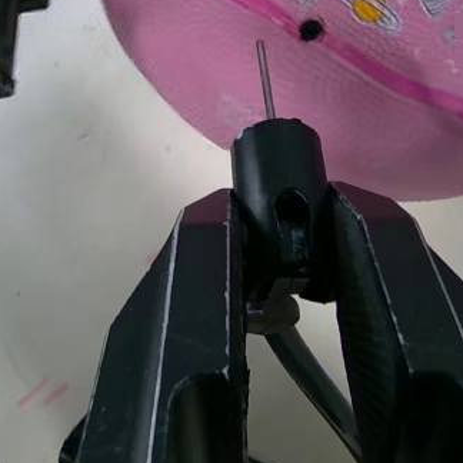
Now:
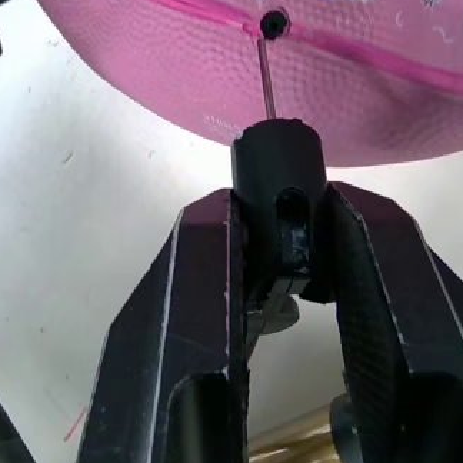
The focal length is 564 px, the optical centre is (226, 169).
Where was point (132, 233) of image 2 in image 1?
[131, 219]
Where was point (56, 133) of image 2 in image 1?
[74, 111]
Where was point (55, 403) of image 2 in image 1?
[12, 368]
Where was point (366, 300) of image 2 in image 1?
on the gripper
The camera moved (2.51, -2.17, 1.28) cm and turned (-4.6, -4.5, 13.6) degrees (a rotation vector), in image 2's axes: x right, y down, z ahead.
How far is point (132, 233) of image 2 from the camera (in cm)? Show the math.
Match in image 1: (131, 219)
Lens distortion: small
With the camera's turn undone = (131, 219) rotated by (4.6, 4.5, -13.6) degrees = (185, 189)
Disparity in x = 185 - 132 = 53 px
Pixels from centre = 185 - 226 = -41 px
Depth = (focal length * move right - pixels from centre * move ahead) / disparity = (564 * 2.51 - (-41) * 1.28) / 53 = (1415.64 - (-52.48)) / 53 = 1468.12 / 53 = 27.7 cm
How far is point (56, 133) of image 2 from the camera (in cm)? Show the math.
Match in image 1: (74, 111)
Lens distortion: small
With the camera's turn undone = (74, 111) rotated by (4.6, 4.5, -13.6) degrees = (105, 99)
Disparity in x = 105 - 56 = 49 px
Pixels from centre = 105 - 226 = -121 px
Depth = (focal length * move right - pixels from centre * move ahead) / disparity = (564 * 2.51 - (-121) * 1.28) / 49 = (1415.64 - (-154.88)) / 49 = 1570.52 / 49 = 32.1 cm
